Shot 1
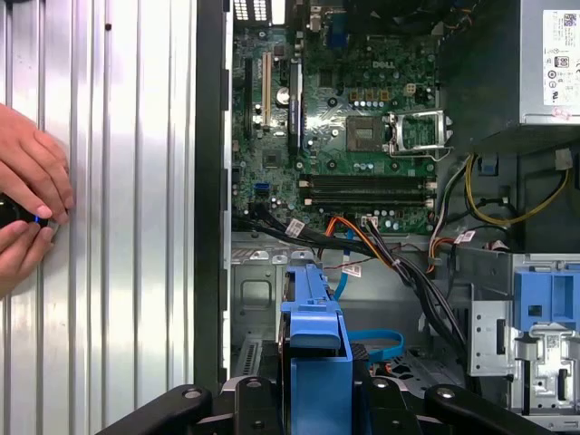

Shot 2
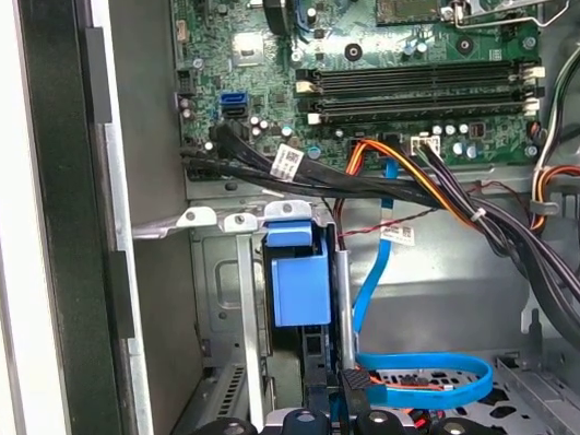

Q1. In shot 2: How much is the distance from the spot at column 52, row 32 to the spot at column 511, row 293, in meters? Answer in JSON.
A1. {"result_m": 0.323}

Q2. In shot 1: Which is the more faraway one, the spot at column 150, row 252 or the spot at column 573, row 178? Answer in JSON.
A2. {"result": "spot at column 150, row 252"}

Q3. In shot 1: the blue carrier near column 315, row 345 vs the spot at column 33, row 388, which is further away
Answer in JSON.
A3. {"result": "spot at column 33, row 388"}

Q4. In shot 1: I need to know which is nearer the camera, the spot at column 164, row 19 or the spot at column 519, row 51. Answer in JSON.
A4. {"result": "spot at column 519, row 51"}

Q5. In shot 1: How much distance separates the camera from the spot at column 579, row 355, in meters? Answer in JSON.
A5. {"result_m": 0.285}

